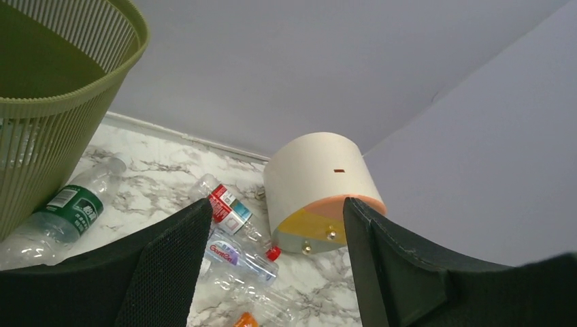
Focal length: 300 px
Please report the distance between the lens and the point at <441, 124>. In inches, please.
It's about 32.7 in away.
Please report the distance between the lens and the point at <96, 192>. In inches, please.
It's about 17.3 in away.
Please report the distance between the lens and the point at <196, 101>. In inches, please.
It's about 25.2 in away.
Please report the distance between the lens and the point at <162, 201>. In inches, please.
It's about 22.3 in away.
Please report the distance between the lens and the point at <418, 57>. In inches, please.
It's about 27.1 in away.
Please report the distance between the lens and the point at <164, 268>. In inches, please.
It's about 3.7 in away.
